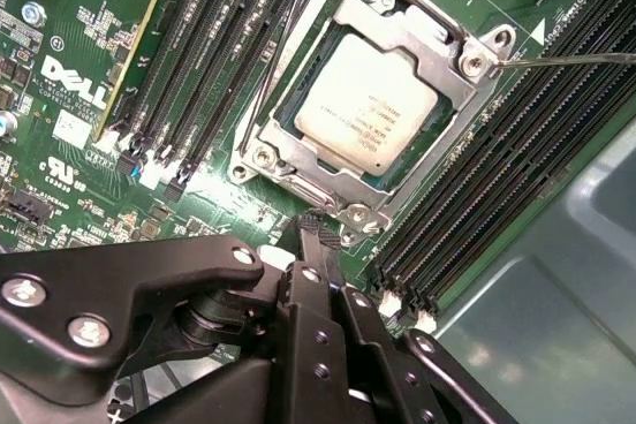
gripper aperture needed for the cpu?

4.3 cm

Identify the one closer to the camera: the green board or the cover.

The cover

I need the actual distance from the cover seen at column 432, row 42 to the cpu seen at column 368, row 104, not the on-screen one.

3.0 cm

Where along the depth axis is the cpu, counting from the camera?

16.8 cm

